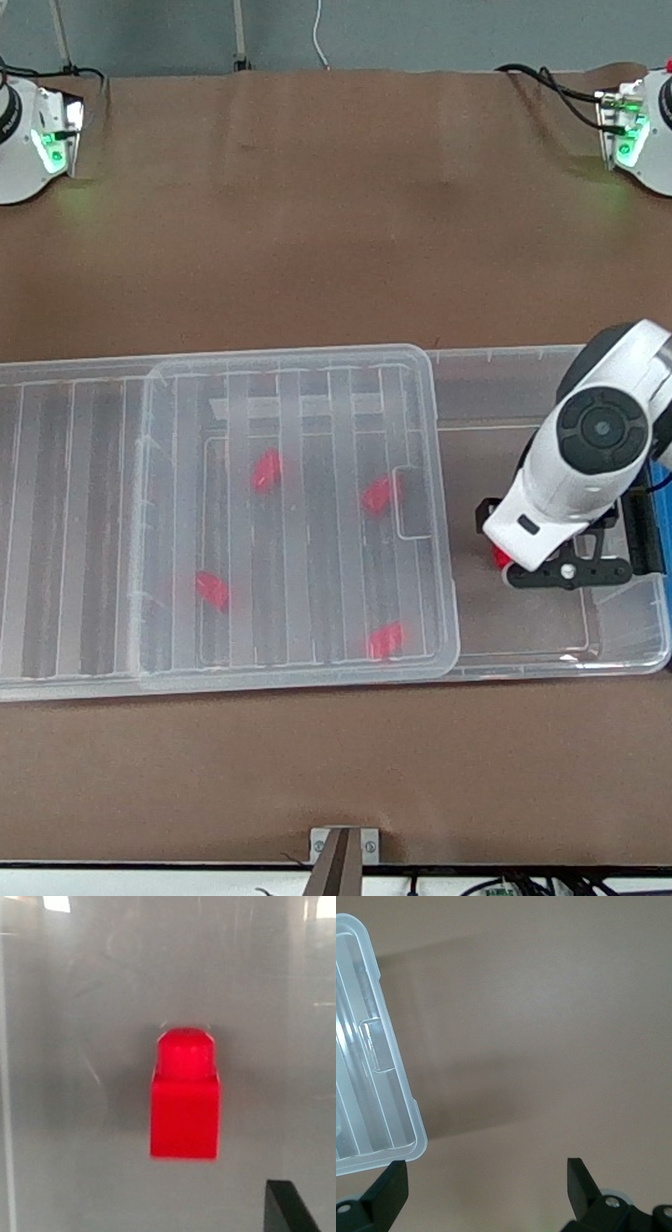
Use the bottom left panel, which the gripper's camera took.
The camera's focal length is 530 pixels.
Distance of the red block near (187, 1093) from the lens? Give it in m. Digits only.
=> 0.233
Width across the red block near (187, 1093), please. Give it in m. Digits only.
=> 0.031
Longest side of the red block near (187, 1093) — how long? Give it in m. Digits only.
=> 0.061
